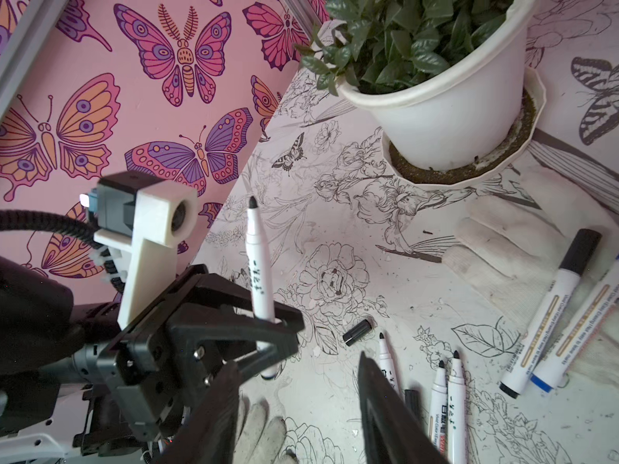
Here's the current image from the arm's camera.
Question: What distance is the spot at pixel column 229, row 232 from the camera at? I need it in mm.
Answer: 550 millimeters

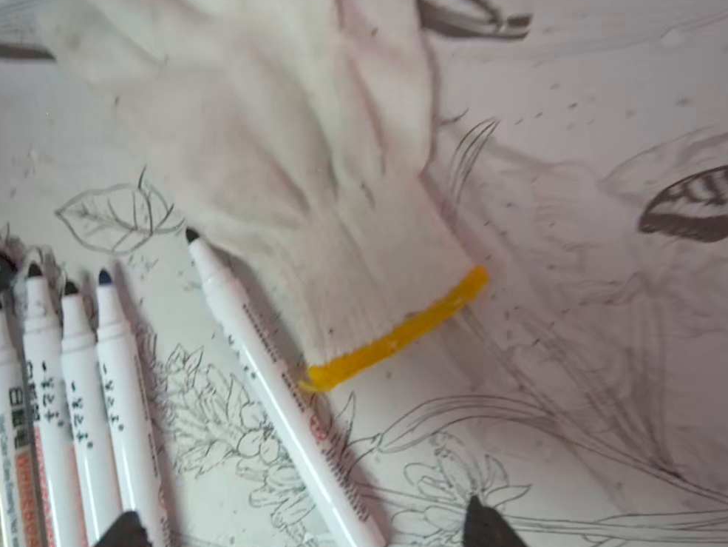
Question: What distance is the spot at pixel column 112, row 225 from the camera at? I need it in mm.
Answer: 185 millimeters

